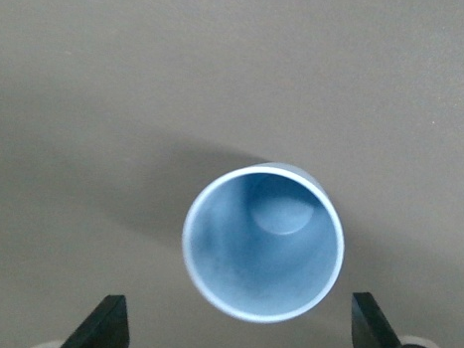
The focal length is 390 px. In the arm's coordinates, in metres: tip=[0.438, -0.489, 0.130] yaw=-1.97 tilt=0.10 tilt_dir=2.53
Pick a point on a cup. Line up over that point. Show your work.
Cup: at (263, 236)
Where the gripper would land: (254, 227)
Offset right in the image ≈ 0.006 m
Offset up in the image ≈ -0.006 m
Image right, in the arm's axes = (cos(yaw), sin(yaw)) = (cos(-1.97), sin(-1.97)) = (-0.389, -0.921)
Image up, in the arm's axes = (-sin(yaw), cos(yaw)) = (0.921, -0.389)
Move = offset right × image right + offset up × image up = 0.006 × (-0.389, -0.921) + (-0.006) × (0.921, -0.389) = (-0.008, -0.003) m
Goal = tip + move = (0.438, -0.489) + (-0.008, -0.003) = (0.430, -0.492) m
Distance to move = √((-0.008)² + (-0.003)²) = 0.009 m
Lined up before moving (within 0.02 m)? 0.009 < 0.02, so yes
